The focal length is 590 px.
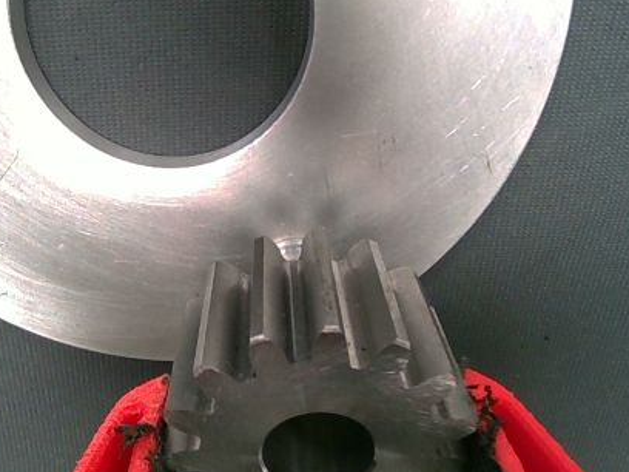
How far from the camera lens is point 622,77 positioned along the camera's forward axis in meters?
0.117

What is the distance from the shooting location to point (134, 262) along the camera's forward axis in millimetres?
114

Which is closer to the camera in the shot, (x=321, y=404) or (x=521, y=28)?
(x=321, y=404)

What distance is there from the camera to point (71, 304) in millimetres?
117

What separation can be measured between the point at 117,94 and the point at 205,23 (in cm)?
2.1

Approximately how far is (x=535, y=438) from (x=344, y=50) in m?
0.067

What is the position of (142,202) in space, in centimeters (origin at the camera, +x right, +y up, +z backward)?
(-3.3, 0.6, -11.0)

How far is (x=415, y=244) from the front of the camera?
119 mm

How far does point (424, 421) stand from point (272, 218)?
0.050m

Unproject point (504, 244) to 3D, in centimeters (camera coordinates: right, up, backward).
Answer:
(4.0, -0.2, -13.0)

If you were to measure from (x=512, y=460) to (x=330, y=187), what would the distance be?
5.7cm

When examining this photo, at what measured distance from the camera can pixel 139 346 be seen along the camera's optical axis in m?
0.124

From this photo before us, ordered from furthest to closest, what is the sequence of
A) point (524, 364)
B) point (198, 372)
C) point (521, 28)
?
1. point (524, 364)
2. point (521, 28)
3. point (198, 372)

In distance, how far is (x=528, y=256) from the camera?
13.2 cm

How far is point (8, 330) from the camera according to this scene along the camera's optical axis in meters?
0.126

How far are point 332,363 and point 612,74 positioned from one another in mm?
83

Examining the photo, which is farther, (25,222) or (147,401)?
(25,222)

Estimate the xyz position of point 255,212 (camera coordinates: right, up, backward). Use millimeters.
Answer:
(-12, 5, -113)

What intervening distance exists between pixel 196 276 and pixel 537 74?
7.3 centimetres

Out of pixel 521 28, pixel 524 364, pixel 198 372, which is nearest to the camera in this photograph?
pixel 198 372

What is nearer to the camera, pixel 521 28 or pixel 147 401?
pixel 147 401

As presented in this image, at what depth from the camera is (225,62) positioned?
0.106 m

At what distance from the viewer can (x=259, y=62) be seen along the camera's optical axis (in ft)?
0.350
